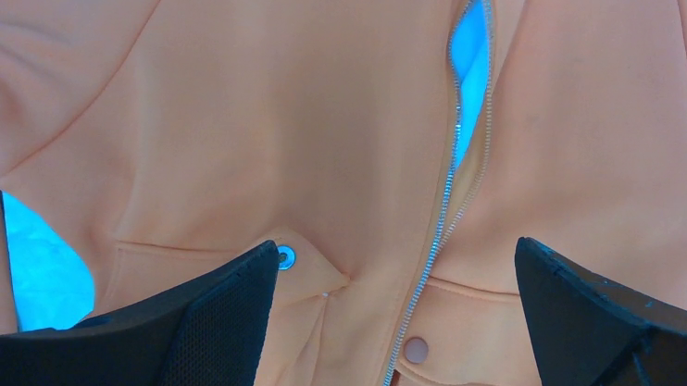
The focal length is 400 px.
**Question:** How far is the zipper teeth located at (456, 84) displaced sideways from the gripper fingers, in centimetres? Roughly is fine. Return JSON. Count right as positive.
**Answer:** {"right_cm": 4}

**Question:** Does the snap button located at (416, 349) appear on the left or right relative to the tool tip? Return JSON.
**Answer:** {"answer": "right"}

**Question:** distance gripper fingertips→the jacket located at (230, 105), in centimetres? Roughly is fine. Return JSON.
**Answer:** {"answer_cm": 17}

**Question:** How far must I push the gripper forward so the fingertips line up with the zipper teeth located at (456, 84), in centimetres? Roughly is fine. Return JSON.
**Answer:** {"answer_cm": 14}

